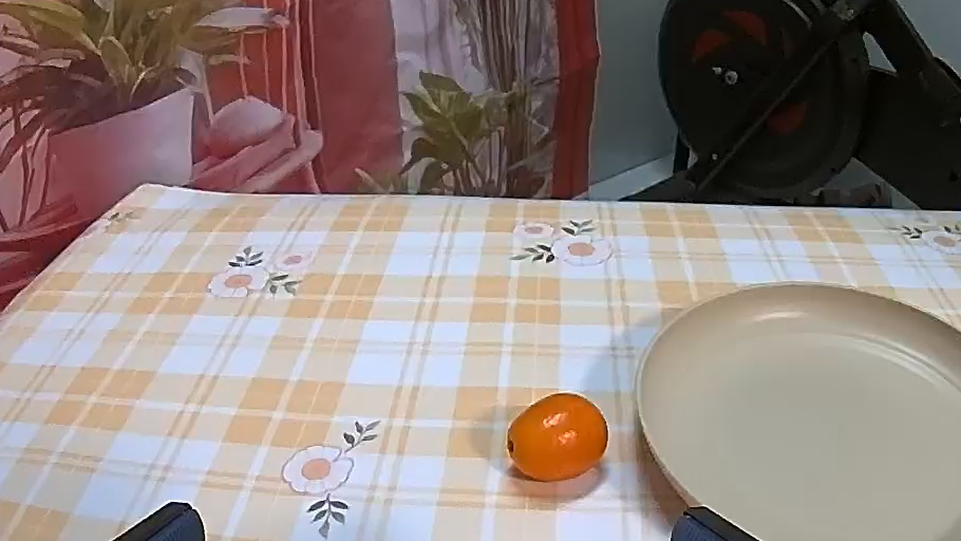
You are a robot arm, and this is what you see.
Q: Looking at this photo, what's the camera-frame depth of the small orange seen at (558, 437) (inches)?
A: Approx. 12.3 in
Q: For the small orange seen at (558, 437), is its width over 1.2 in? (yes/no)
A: Yes
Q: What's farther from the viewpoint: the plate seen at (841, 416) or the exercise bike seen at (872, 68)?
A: The exercise bike
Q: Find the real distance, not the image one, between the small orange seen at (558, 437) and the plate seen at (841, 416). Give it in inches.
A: Approx. 5.6 in
